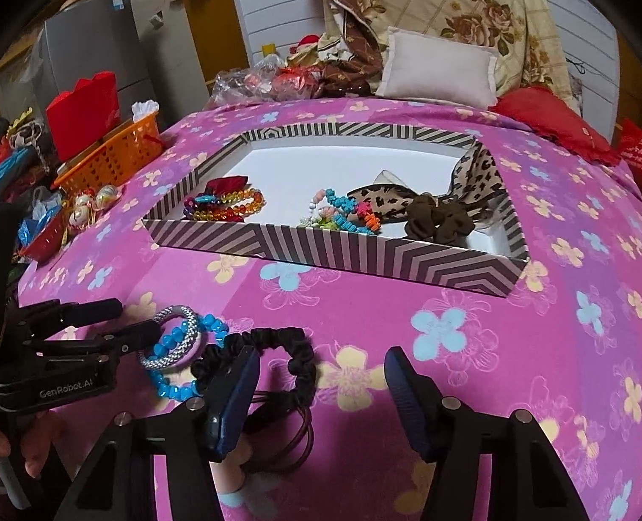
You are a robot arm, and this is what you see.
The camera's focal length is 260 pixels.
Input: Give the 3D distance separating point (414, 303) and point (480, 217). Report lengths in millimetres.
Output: Roughly 108 millimetres.
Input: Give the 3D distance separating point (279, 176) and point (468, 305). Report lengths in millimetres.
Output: Roughly 244 millimetres.
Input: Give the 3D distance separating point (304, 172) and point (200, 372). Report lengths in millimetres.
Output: Roughly 241 millimetres.
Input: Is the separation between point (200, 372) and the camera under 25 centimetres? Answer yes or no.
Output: Yes
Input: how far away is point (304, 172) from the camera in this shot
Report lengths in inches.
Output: Its depth is about 11.6 inches.
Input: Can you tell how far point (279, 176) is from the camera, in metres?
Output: 0.297 metres from the camera.
